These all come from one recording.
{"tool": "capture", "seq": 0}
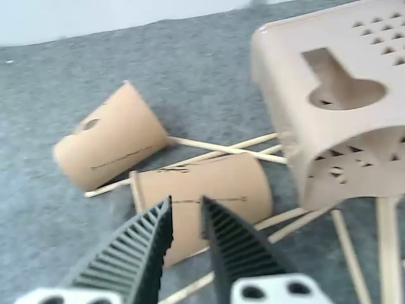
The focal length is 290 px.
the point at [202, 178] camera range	7.9 in
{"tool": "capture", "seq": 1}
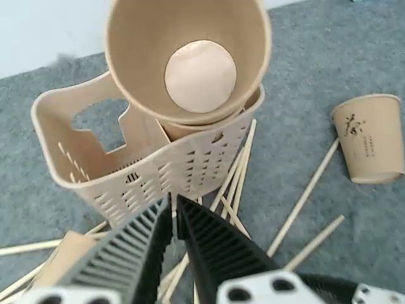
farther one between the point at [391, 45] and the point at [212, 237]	the point at [391, 45]
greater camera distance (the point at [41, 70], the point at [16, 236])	the point at [41, 70]
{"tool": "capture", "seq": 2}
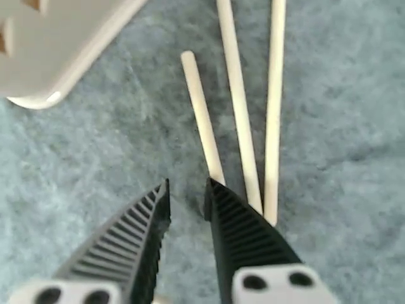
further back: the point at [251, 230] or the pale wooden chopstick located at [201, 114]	the pale wooden chopstick located at [201, 114]
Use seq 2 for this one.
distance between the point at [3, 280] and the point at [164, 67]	5.5 in
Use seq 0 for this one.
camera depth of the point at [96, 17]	18.0 in
